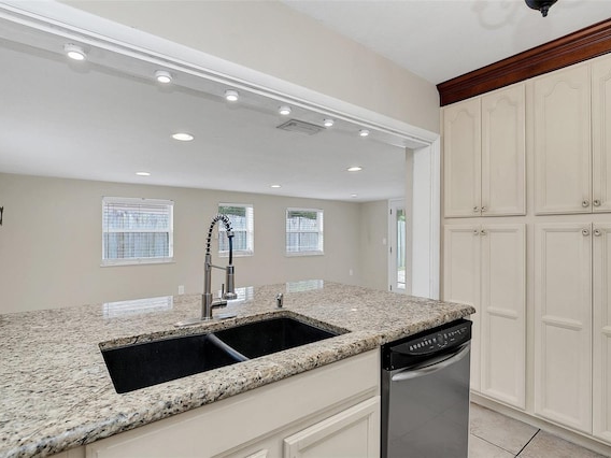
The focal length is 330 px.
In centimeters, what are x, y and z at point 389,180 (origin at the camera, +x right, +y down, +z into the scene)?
(129, -74, 495)

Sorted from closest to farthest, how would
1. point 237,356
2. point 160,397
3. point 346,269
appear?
point 160,397 < point 237,356 < point 346,269

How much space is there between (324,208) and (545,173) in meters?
5.90

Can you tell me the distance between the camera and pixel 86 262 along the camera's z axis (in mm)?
4993

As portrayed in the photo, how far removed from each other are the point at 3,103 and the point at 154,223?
12.0ft

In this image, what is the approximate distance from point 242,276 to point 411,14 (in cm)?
550

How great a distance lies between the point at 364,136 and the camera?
2.07 m

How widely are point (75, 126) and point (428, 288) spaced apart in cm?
297

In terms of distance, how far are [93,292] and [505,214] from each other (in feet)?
18.2

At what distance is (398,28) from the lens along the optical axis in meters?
1.73

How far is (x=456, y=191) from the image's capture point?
7.80 ft

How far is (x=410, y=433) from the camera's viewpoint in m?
1.30

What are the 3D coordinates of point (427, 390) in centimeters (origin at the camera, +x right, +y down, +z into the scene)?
(51, 67, 135)

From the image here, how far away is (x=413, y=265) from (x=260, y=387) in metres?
1.90

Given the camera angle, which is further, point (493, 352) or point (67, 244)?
point (67, 244)

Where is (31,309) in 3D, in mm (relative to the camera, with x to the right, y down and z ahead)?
(-3878, 1136, 4636)

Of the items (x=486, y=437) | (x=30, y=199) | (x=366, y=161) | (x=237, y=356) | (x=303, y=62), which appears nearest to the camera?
(x=237, y=356)

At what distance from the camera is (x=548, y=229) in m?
1.97

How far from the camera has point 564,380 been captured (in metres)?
1.92

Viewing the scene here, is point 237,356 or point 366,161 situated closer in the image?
point 237,356

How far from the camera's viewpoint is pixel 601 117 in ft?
5.82

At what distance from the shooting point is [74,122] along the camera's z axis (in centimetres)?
243
